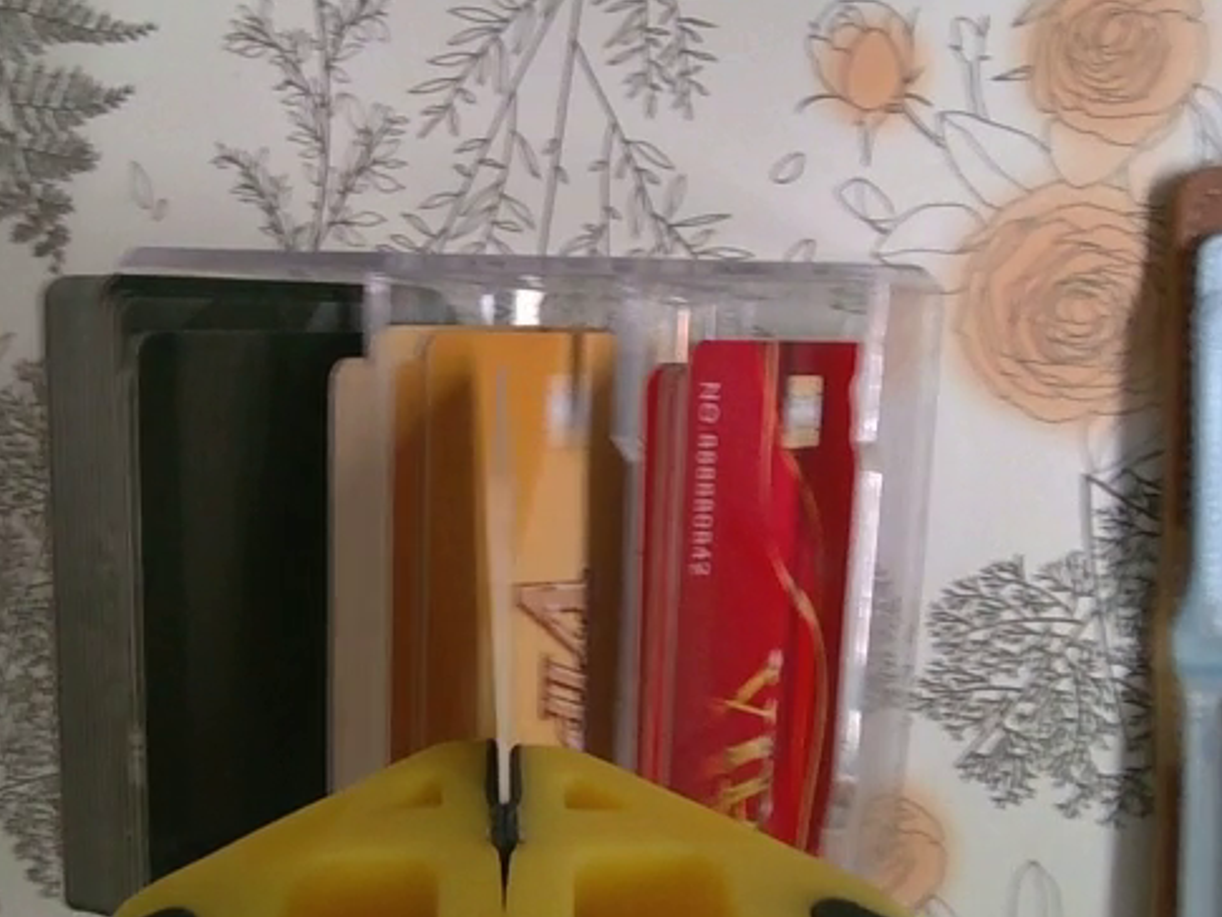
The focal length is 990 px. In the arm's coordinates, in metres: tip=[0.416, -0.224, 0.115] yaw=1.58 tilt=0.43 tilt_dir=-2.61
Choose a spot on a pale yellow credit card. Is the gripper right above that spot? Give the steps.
Pale yellow credit card: pixel (495, 563)
Spot straight below the gripper: (582, 641)
Offset right in the image ≈ -0.010 m
Offset up in the image ≈ 0.014 m
Image right, in the arm's axes = (cos(yaw), sin(yaw)) = (cos(1.58), sin(1.58)) = (-0.009, 1.000)
Image up, in the arm's axes = (-sin(yaw), cos(yaw)) = (-1.000, -0.009)
Move = offset right × image right + offset up × image up = -0.010 × (-0.009, 1.000) + 0.014 × (-1.000, -0.009) = (-0.014, -0.010) m
Target = tip + move = (0.416, -0.224) + (-0.014, -0.010) = (0.402, -0.234) m
Distance to move = √((-0.014)² + (-0.010)²) = 0.017 m
Lined up (within 0.02 m)? 0.017 < 0.02, so yes
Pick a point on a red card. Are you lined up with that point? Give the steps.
Red card: pixel (754, 563)
Spot straight below the gripper: (582, 641)
Offset right in the image ≈ 0.024 m
Offset up in the image ≈ 0.011 m
Image right, in the arm's axes = (cos(yaw), sin(yaw)) = (cos(1.58), sin(1.58)) = (-0.009, 1.000)
Image up, in the arm's axes = (-sin(yaw), cos(yaw)) = (-1.000, -0.009)
Move = offset right × image right + offset up × image up = 0.024 × (-0.009, 1.000) + 0.011 × (-1.000, -0.009) = (-0.011, 0.024) m
Target = tip + move = (0.416, -0.224) + (-0.011, 0.024) = (0.405, -0.200) m
Distance to move = √((-0.011)² + 0.024²) = 0.026 m
Lined up (within 0.02 m)? 0.026 ≥ 0.02, so no
